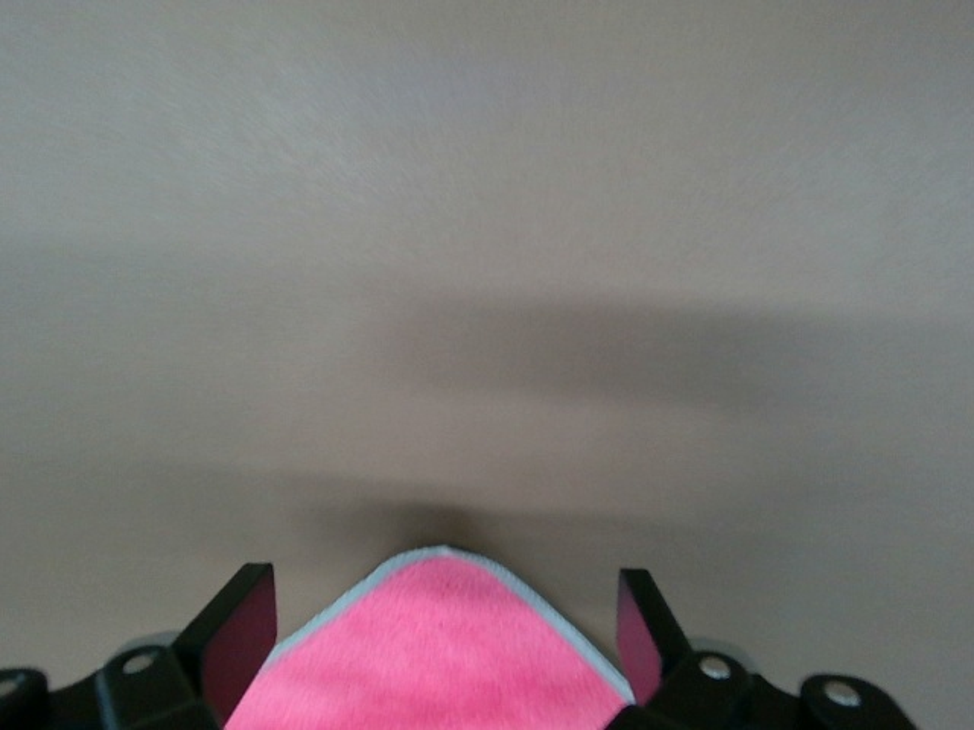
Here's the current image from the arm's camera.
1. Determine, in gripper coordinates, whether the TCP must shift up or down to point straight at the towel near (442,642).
Down.
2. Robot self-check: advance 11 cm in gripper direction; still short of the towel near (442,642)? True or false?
False.
